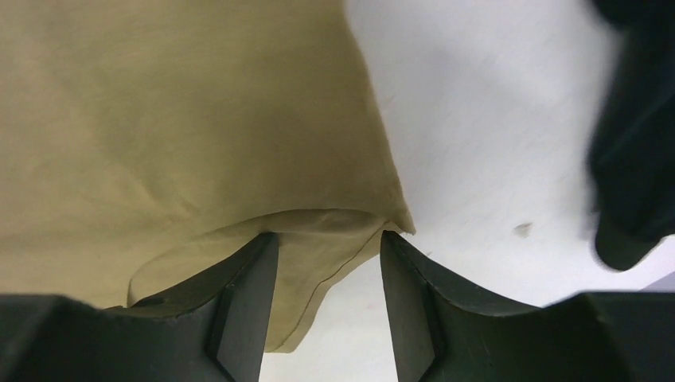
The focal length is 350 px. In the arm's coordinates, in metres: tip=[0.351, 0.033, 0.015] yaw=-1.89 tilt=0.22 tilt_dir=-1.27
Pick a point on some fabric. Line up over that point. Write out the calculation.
Fabric: pixel (193, 138)
Where the gripper would land: (327, 232)
Offset right in the picture ≈ -0.044 m
Offset up in the picture ≈ 0.048 m
Picture right, in the arm's axes = (cos(yaw), sin(yaw)) = (cos(-1.89), sin(-1.89)) = (-0.314, -0.949)
Picture up, in the arm's axes = (-sin(yaw), cos(yaw)) = (0.949, -0.314)
Move = offset right × picture right + offset up × picture up = -0.044 × (-0.314, -0.949) + 0.048 × (0.949, -0.314) = (0.059, 0.027) m
New position = tip + move = (0.351, 0.033) + (0.059, 0.027) = (0.410, 0.060) m
Length of the move = √(0.059² + 0.027²) = 0.065 m
Lined up before moving (within 0.02 m)? 0.065 ≥ 0.02, so no
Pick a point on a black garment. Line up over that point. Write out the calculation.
Black garment: pixel (631, 158)
Where the gripper would land: (327, 232)
Offset right in the picture ≈ 0.122 m
Offset up in the picture ≈ 0.032 m
Picture right, in the arm's axes = (cos(yaw), sin(yaw)) = (cos(-1.89), sin(-1.89)) = (-0.314, -0.949)
Picture up, in the arm's axes = (-sin(yaw), cos(yaw)) = (0.949, -0.314)
Move = offset right × picture right + offset up × picture up = 0.122 × (-0.314, -0.949) + 0.032 × (0.949, -0.314) = (-0.008, -0.126) m
New position = tip + move = (0.351, 0.033) + (-0.008, -0.126) = (0.343, -0.093) m
Length of the move = √((-0.008)² + (-0.126)²) = 0.126 m
Lined up before moving (within 0.02 m)? 0.126 ≥ 0.02, so no
